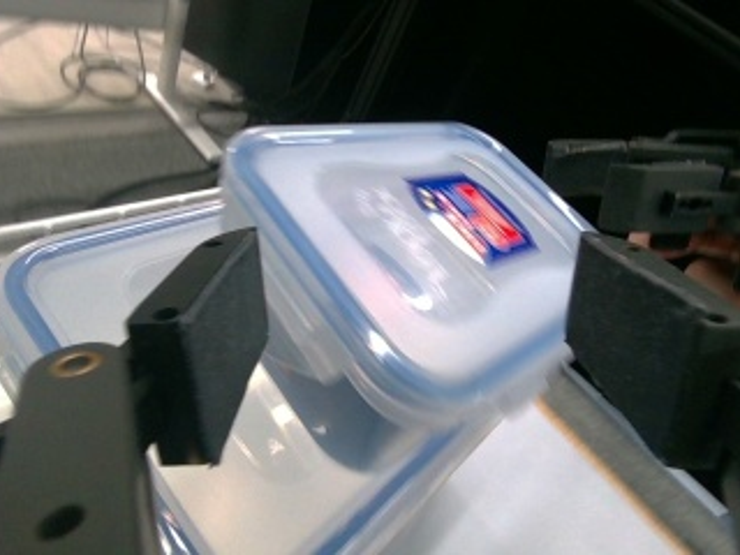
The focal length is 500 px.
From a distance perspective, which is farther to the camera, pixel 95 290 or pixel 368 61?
pixel 368 61

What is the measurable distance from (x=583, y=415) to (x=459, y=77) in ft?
3.514

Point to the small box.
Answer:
(403, 257)

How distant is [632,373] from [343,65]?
1.668 meters

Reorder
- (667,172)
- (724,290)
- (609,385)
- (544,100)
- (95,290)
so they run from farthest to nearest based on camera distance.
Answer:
1. (544,100)
2. (724,290)
3. (667,172)
4. (95,290)
5. (609,385)

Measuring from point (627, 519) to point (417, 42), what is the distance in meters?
1.284

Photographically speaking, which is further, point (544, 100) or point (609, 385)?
point (544, 100)

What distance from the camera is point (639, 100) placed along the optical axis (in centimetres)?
110.3

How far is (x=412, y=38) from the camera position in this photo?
140.5 cm

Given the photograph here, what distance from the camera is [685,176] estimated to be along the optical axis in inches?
7.36

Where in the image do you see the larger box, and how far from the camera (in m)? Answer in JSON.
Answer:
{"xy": [79, 287], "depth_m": 0.145}

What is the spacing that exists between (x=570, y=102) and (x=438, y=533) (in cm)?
110.8

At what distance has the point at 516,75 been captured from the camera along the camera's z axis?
1.289 m

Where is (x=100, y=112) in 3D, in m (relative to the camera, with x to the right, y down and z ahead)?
(-0.864, -0.532, 1.630)

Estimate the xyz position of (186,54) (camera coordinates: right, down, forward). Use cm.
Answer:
(-74.3, -90.4, 204.7)

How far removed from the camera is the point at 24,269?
14.1cm

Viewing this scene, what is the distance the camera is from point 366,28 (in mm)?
1498

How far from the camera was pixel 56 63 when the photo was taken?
170.8cm

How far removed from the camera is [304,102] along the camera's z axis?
5.770 ft
